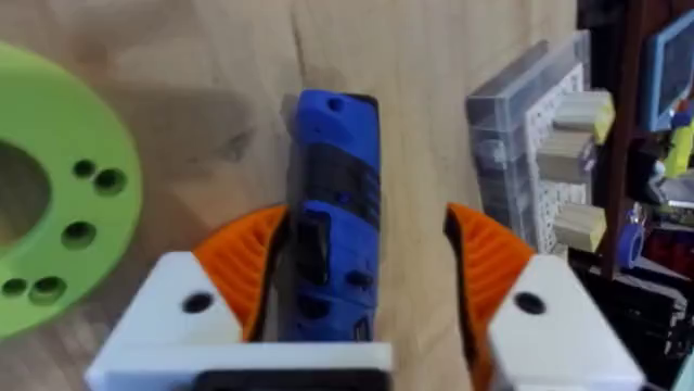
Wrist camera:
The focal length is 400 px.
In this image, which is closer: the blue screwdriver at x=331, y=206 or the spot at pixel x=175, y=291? the spot at pixel x=175, y=291
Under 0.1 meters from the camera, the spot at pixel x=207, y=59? no
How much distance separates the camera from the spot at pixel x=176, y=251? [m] roughly 0.174 meters
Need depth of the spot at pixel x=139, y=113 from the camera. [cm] roughly 15.3 centimeters
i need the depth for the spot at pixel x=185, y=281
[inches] roughly 6.2 inches
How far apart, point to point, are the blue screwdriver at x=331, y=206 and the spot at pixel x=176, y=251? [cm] roughly 7.2 centimeters
